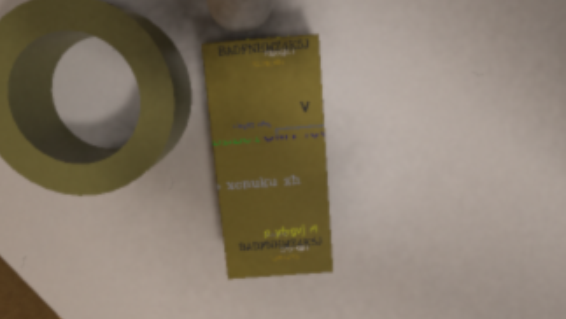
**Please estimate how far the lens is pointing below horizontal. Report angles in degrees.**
77 deg

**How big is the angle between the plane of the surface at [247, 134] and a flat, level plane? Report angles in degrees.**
0 deg

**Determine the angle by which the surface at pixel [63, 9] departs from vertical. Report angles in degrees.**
90 deg

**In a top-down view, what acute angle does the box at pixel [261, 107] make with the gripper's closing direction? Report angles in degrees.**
85 deg

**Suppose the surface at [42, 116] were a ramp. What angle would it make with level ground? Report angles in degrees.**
90 deg

